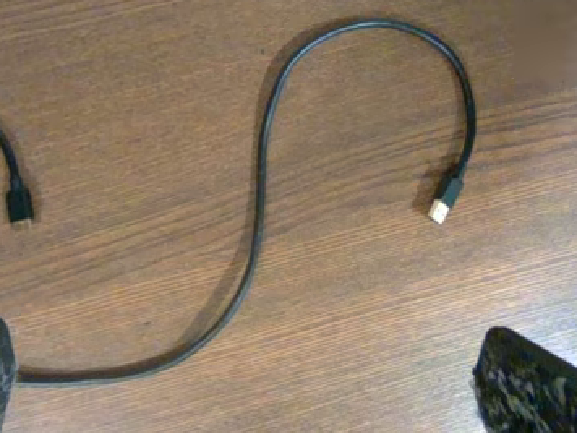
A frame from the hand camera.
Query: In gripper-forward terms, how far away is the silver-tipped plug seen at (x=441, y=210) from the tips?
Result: approx. 21.8cm
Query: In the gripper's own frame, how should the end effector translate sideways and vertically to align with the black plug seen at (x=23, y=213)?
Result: left by 14.9cm, down by 10.5cm
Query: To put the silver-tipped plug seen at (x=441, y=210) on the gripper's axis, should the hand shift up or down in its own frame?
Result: down
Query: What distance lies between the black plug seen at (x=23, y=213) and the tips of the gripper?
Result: approx. 28.5cm
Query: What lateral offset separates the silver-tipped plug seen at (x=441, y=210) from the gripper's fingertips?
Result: right by 11.9cm
